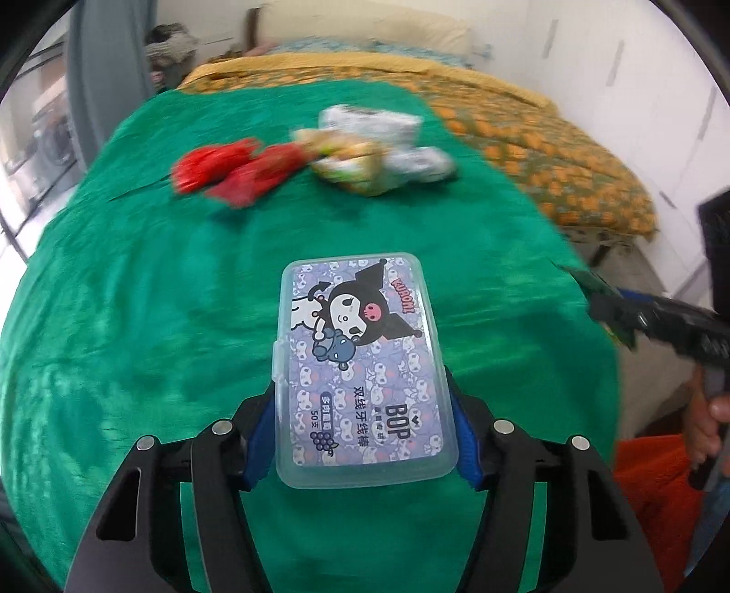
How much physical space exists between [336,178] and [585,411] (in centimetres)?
26.6

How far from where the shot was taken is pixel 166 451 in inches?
2.47

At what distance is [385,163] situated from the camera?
8.21 inches

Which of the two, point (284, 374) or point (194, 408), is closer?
point (284, 374)

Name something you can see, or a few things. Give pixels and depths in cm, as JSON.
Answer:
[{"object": "floss box", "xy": [360, 365], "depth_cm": 9.3}, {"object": "crumpled snack bag", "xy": [360, 164], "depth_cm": 19.9}]

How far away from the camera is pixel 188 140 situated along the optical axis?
1.002 feet

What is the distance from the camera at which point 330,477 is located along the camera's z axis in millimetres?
76

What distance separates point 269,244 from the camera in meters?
0.190

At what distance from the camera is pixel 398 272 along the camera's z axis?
0.112 meters

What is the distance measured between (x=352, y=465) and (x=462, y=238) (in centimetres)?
19.4

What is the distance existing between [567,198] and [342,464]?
0.725 m

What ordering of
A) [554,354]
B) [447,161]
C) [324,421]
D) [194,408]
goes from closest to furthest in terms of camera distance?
[324,421] → [194,408] → [554,354] → [447,161]

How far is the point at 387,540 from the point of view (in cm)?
9.3

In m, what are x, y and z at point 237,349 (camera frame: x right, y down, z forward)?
(-0.069, 0.024, 0.140)

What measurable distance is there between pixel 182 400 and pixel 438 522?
142 millimetres

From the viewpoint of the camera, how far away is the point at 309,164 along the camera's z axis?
0.257m

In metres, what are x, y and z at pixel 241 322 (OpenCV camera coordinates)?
(-0.071, 0.010, 0.150)

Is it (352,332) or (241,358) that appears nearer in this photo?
(352,332)
